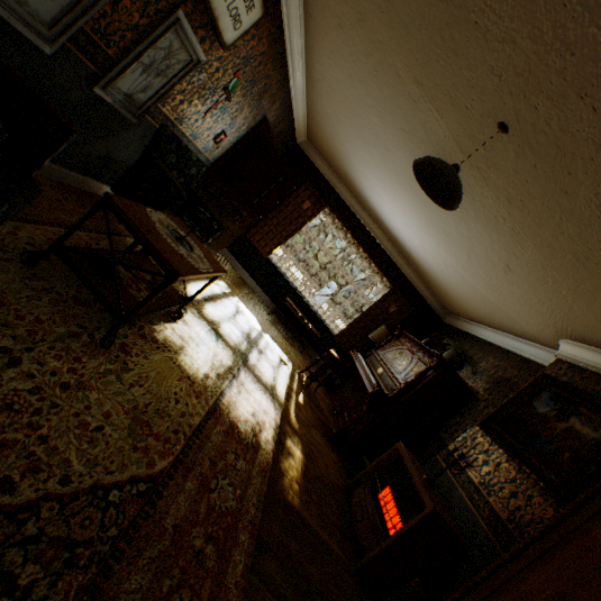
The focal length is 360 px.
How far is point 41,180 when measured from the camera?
3.41 meters

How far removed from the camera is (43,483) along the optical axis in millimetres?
1488

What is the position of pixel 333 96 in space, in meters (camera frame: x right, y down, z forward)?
(0.47, -2.89, 5.04)

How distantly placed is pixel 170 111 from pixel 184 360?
9.33 feet

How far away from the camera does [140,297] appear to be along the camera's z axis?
111 inches

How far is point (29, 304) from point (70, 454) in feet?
3.18

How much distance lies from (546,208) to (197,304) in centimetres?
378

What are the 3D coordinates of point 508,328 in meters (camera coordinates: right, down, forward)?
(3.36, 0.45, 5.68)

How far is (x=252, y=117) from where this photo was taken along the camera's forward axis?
5.64m

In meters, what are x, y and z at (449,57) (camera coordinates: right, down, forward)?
(1.11, -1.80, 2.61)

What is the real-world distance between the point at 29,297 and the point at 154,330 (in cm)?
106

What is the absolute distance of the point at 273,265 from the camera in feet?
28.1

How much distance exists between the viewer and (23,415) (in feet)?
5.37

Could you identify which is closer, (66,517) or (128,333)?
(66,517)

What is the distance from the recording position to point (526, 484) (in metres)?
3.21

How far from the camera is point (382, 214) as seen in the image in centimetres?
720

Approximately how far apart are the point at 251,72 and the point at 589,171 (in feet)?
13.0

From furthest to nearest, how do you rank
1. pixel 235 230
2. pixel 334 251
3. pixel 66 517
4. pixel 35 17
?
1. pixel 334 251
2. pixel 235 230
3. pixel 35 17
4. pixel 66 517

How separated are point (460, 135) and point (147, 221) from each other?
9.00ft

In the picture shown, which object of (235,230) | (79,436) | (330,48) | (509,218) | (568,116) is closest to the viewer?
(79,436)

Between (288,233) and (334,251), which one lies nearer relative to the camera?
(288,233)

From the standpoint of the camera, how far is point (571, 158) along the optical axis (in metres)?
2.31

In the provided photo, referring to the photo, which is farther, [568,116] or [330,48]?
[330,48]
